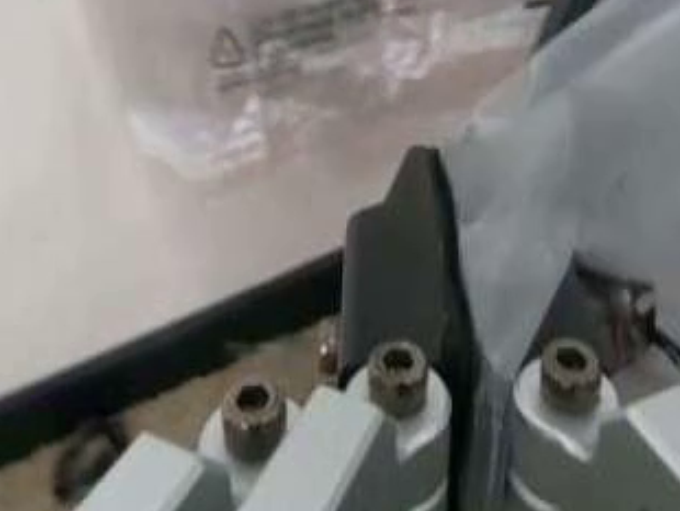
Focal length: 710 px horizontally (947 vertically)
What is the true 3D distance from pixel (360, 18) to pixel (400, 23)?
Around 0.023 m

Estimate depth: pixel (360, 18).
Around 0.387 m

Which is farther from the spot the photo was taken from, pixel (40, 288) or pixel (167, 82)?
Pixel (40, 288)

